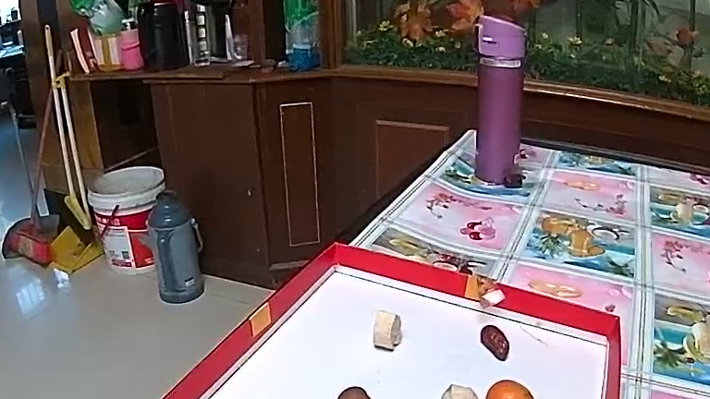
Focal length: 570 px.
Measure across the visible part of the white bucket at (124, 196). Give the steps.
Actual span ≈ 39.4 cm
Edges: (126, 168), (126, 272)
Span in pixels = 272 - 168 = 104 px
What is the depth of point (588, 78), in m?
1.361
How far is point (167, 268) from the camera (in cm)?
184.8
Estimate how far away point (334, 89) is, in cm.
166.5
